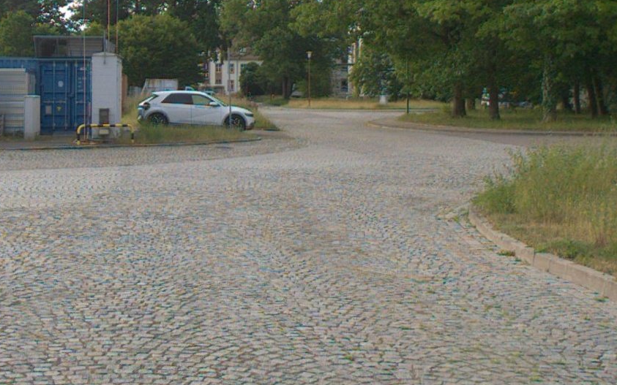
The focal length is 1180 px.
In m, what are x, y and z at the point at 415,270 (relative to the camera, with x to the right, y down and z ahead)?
(1.01, 0.71, 11.55)

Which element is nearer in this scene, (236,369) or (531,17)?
(236,369)

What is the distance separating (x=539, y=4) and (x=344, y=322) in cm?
3991

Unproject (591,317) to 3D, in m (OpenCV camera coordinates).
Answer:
(2.09, 0.88, 9.19)

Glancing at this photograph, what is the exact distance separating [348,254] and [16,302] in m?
4.50

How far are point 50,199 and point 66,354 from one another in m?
10.4

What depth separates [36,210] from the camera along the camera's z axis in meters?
15.5

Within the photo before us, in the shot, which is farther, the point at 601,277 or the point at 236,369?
the point at 601,277

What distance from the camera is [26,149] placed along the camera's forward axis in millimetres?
33759

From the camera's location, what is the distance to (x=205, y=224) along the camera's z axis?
14.8 m

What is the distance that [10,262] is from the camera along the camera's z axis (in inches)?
428

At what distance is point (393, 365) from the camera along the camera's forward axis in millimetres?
7131

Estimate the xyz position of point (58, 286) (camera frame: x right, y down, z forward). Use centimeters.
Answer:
(-206, 75, 970)

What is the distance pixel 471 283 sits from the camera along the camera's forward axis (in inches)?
420

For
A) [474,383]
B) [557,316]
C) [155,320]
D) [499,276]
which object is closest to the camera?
[474,383]

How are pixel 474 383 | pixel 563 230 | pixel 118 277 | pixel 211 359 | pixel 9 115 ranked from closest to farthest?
pixel 474 383
pixel 211 359
pixel 118 277
pixel 563 230
pixel 9 115

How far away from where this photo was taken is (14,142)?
35.4 metres

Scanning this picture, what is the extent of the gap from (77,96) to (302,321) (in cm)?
3339

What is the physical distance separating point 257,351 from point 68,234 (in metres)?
6.32

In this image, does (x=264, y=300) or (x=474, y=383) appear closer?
(x=474, y=383)

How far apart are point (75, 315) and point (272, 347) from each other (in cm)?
178

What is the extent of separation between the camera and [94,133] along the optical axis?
36467 mm

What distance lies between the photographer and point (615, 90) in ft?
200
